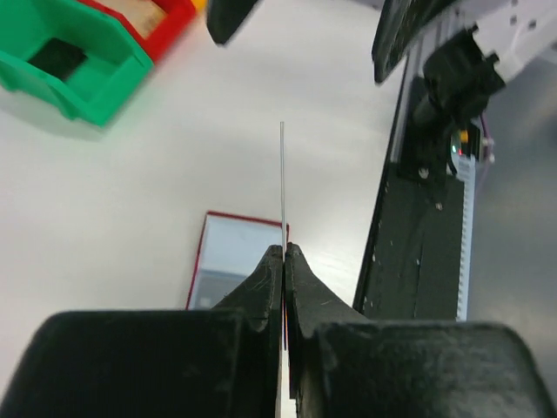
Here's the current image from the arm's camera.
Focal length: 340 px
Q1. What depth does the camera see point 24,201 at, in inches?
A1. Approximately 15.5 inches

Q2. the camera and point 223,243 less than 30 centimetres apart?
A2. Nope

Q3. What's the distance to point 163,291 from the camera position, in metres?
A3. Approximately 0.378 metres

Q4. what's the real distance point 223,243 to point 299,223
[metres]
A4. Approximately 0.101 metres

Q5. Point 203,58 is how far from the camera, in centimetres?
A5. Approximately 51.6 centimetres

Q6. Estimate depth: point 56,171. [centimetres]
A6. Approximately 41.3 centimetres

